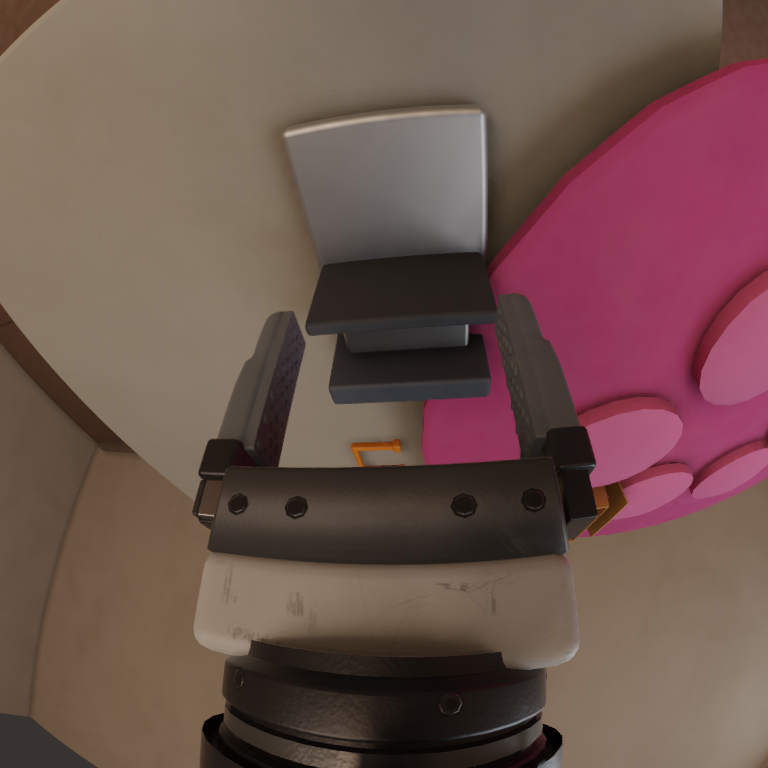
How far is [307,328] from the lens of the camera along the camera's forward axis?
21.1 centimetres

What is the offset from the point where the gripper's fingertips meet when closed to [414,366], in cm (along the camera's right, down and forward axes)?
(1.6, 1.1, 12.6)

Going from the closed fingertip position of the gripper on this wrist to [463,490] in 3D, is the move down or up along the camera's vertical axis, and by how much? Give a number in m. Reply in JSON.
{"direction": "down", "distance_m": 0.042}

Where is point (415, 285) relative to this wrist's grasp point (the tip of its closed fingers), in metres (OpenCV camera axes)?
(0.015, -0.036, 0.091)

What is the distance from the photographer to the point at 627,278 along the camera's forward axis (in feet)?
0.71

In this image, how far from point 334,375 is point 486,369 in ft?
0.34

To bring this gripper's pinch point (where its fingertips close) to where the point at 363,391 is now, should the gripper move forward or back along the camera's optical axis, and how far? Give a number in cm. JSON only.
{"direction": "forward", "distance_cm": 12.4}

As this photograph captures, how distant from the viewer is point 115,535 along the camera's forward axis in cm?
182.3

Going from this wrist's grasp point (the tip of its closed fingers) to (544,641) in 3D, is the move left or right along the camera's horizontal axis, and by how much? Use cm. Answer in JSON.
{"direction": "right", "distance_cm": 2.1}

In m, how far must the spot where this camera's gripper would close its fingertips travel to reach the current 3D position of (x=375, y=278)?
0.11

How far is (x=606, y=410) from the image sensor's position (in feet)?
1.03

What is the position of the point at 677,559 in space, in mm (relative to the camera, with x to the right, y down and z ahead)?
(1461, 874, 1332)

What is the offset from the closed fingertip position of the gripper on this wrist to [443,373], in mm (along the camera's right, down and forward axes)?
(35, 16, 119)

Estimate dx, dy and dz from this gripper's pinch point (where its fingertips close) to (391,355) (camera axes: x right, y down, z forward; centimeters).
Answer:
(0.1, 0.3, 13.5)

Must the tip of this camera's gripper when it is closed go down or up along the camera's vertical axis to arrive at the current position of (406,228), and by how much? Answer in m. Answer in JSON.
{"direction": "up", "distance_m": 0.078}

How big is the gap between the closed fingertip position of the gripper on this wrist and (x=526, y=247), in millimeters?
134

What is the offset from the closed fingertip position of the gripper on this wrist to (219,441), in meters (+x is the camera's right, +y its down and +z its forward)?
(-0.046, 0.037, -0.038)

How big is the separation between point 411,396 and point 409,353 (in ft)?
0.10

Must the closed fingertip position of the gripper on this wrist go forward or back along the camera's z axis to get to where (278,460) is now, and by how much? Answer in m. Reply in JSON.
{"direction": "back", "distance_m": 0.022}

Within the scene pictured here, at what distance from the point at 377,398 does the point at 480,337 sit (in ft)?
0.28
